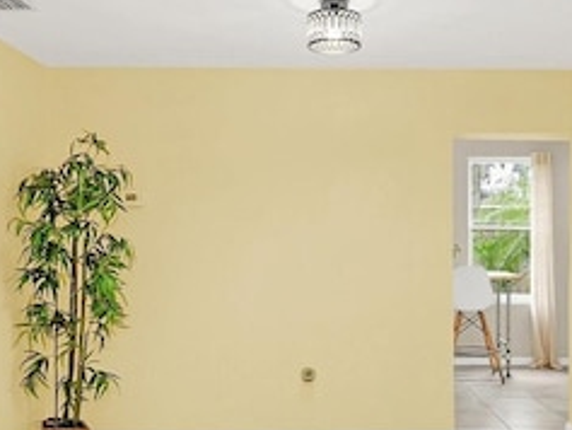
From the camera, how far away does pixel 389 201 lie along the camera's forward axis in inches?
192

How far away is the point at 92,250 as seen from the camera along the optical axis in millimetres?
4639

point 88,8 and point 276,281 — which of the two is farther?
point 276,281

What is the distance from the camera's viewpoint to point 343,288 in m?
4.88

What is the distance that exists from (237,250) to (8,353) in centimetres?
147

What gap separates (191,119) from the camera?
4931 millimetres

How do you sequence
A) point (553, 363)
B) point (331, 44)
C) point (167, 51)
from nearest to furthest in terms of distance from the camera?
1. point (331, 44)
2. point (167, 51)
3. point (553, 363)

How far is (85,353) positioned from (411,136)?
7.91 feet

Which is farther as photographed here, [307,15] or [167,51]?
[167,51]

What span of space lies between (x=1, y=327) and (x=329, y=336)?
1932mm

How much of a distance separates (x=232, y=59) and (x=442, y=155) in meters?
1.45

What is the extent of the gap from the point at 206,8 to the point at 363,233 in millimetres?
1855

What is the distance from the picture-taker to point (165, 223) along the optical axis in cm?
493

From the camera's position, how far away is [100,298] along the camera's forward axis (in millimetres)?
4391

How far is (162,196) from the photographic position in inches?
194

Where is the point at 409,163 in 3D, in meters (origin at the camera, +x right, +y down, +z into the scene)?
(0.79, -0.33, 4.86)

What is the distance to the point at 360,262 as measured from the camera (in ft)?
16.0

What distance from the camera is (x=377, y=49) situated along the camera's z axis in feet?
14.2

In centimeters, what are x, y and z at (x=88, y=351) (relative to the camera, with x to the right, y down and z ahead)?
(-122, 85, 482)

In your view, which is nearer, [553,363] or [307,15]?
[307,15]

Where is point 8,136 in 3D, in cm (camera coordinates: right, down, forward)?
(-154, -43, 440)

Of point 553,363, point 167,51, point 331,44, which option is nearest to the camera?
point 331,44

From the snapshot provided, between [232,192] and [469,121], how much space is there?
1570mm
